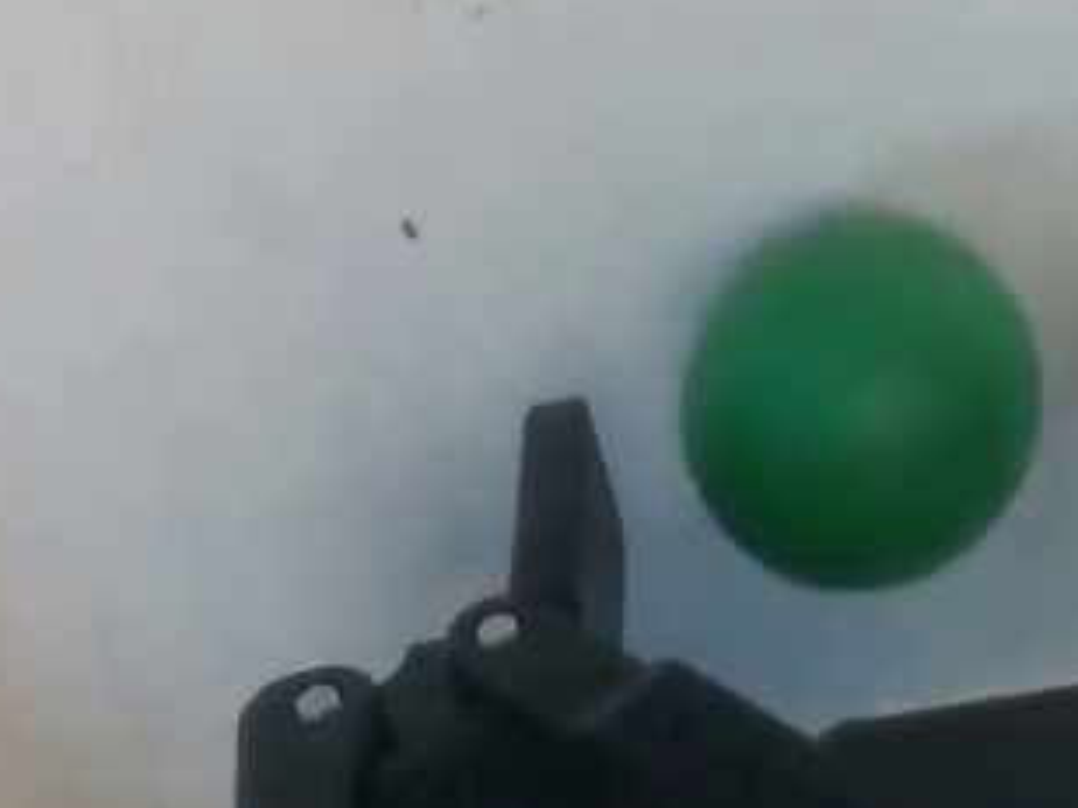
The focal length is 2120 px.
1. Estimate the small green ball @ 866,397's real width, not how big it looks in the image.
The small green ball @ 866,397 has a width of 41 millimeters.
2. How far does the camera sit from the small green ball @ 866,397?
Along the camera's viewing axis, the small green ball @ 866,397 is 232 millimeters out.
